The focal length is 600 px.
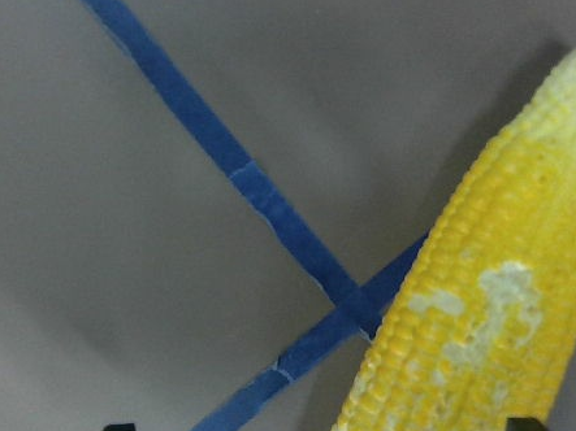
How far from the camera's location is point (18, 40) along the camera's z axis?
18.6cm

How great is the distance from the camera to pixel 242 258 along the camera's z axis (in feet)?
0.629

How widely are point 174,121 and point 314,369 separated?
0.091 m

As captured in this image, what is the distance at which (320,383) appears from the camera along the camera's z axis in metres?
0.195

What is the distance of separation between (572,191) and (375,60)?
0.070 meters

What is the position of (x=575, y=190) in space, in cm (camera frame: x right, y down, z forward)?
(7.5, -0.7, 15.9)

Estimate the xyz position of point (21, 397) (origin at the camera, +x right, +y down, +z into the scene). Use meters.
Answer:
(-0.087, 0.059, 0.193)

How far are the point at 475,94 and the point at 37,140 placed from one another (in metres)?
0.139

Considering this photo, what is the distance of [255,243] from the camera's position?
19.2 centimetres

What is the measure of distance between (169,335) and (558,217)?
0.120 meters

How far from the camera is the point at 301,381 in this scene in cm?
19.5

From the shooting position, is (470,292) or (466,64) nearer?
(470,292)

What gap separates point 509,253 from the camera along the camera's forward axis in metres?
0.157

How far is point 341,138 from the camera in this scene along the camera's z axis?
0.624ft

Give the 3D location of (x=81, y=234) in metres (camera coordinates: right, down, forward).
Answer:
(-0.066, 0.006, 0.190)

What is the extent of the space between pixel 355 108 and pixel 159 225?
0.072 metres

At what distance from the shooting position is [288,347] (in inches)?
7.65

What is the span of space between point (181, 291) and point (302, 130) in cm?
6.4

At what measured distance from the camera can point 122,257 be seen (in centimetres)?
19.1

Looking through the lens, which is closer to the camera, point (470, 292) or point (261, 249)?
point (470, 292)

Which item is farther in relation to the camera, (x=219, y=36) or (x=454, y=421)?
(x=219, y=36)
